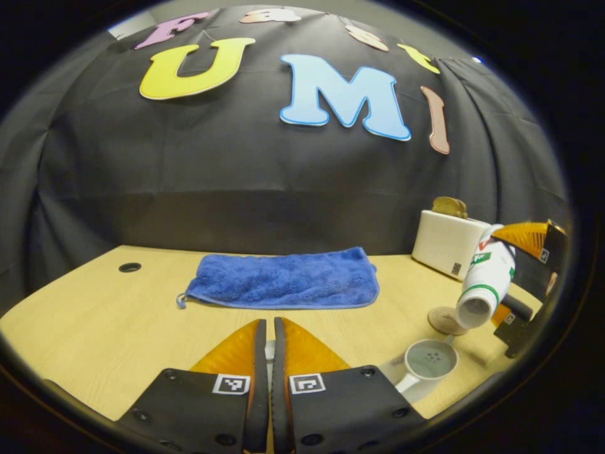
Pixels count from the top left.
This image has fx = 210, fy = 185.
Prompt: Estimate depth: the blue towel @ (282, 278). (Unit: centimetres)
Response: 36.1 centimetres.

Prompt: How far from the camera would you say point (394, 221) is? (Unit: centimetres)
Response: 59.5 centimetres.

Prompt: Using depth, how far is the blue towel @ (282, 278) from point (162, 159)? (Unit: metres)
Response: 0.464 metres.

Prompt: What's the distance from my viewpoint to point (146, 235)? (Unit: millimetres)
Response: 482 millimetres.

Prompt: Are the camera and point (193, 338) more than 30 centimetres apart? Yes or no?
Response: No.

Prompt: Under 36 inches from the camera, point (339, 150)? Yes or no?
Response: Yes.

